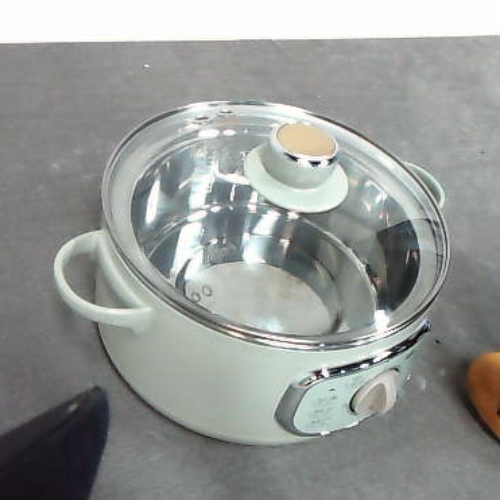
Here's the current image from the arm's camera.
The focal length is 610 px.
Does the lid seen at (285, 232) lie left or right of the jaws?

Looks like left.

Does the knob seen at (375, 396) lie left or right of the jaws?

Looks like right.

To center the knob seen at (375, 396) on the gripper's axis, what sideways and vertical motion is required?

Shift 39 mm right and 136 mm down.

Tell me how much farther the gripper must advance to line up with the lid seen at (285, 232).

393 mm forward.

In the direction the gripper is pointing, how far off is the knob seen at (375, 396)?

227 mm along the approach axis.

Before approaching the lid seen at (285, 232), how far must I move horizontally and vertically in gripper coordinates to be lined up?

Move 25 mm left and 74 mm down.

